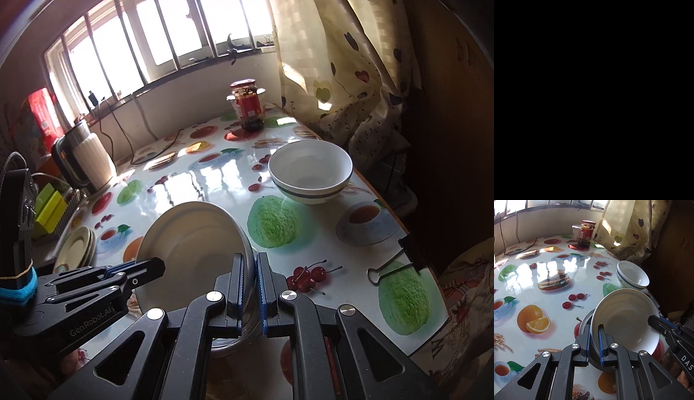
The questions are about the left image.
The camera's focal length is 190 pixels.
Q: Depth to the surface at <360, 213>, please.
Options: 17.6 in | 8.9 in | 35.1 in | 69.9 in
A: 8.9 in
Q: How far do you reckon the surface at <360, 213> is from the surface at <347, 67>?
Options: 6.1 in | 38.5 in | 11.3 in | 20.9 in
A: 20.9 in
Q: What's the depth to the binder clip at <392, 264>?
Options: 13.3 in | 27.4 in | 6.5 in | 56.4 in
A: 6.5 in
Q: Is the surface at <347, 67> less than 10 in out from the lens?
Options: Yes | No
A: No
Q: Camera distance of the surface at <406, 248>?
Options: 6.6 in | 4.5 in
A: 6.6 in
